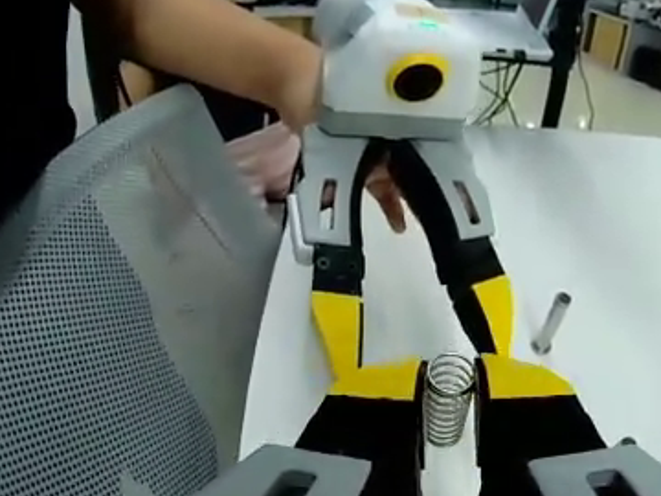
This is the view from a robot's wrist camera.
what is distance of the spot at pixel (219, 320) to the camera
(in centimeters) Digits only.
29.4
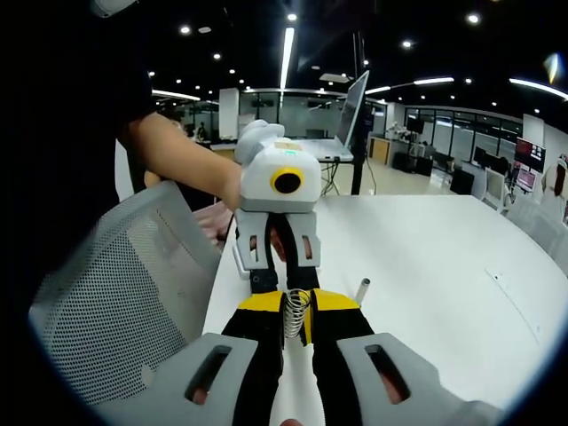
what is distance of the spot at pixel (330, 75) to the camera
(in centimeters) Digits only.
420.8
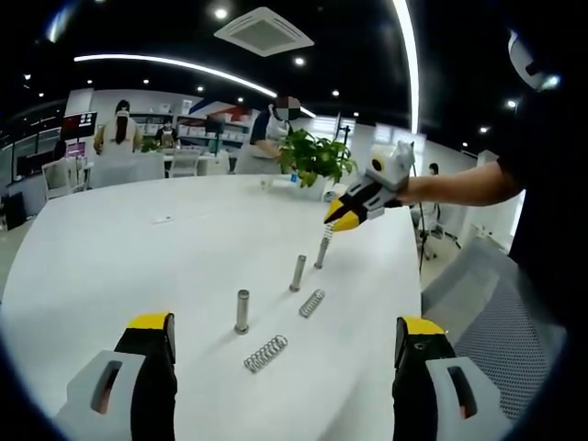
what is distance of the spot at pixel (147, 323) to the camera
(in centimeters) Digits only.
6.8
